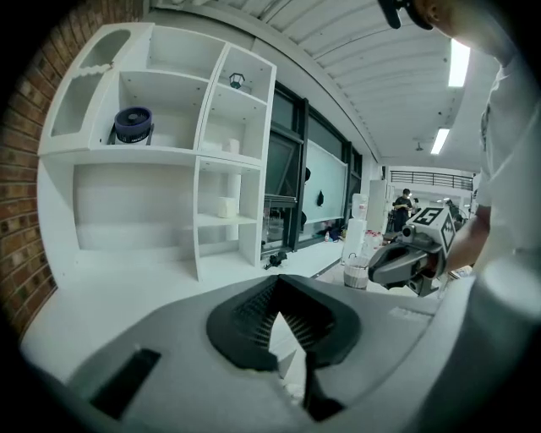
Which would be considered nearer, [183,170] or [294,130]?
[183,170]

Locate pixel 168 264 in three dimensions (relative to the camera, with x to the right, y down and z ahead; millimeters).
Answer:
(-535, 250, 525)

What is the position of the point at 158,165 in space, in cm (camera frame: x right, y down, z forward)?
(-58.8, -25.9, 50.1)

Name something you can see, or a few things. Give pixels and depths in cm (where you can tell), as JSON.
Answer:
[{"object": "dark round container", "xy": [133, 124]}, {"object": "cup", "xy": [227, 207], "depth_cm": 55.7}]

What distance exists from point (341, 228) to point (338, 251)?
69.0 centimetres

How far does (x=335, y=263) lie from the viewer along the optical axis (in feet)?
6.99

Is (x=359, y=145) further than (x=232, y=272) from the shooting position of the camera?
Yes

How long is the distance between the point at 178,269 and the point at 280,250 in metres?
1.30

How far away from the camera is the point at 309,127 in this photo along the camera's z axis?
175.1cm

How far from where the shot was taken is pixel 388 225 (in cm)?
405.6

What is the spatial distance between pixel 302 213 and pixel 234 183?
1192mm

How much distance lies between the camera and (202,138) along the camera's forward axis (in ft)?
1.31

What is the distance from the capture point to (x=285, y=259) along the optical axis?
4.733 feet

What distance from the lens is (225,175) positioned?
76.5 centimetres

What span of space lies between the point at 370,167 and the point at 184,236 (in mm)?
4257

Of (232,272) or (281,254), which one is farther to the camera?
(281,254)

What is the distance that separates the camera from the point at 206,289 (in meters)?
0.43

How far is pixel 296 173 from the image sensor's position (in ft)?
5.22
